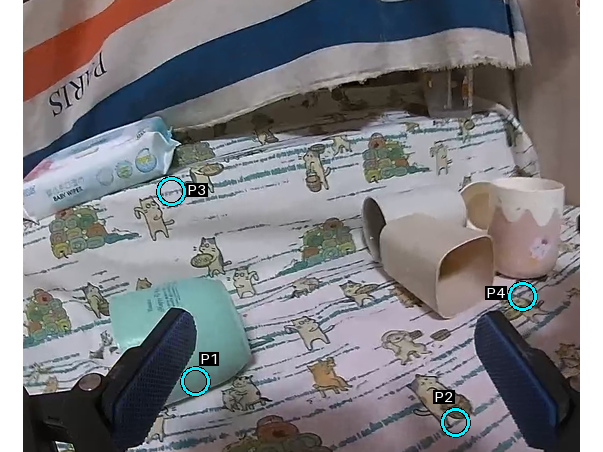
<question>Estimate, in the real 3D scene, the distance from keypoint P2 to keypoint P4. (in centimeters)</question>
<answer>roughly 15.4cm</answer>
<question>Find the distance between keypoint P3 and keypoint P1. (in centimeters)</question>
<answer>roughly 21.0cm</answer>
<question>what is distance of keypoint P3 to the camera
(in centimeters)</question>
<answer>roughly 34.3cm</answer>
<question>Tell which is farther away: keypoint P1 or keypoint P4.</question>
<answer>keypoint P4</answer>
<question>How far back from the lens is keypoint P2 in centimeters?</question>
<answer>roughly 16.2cm</answer>
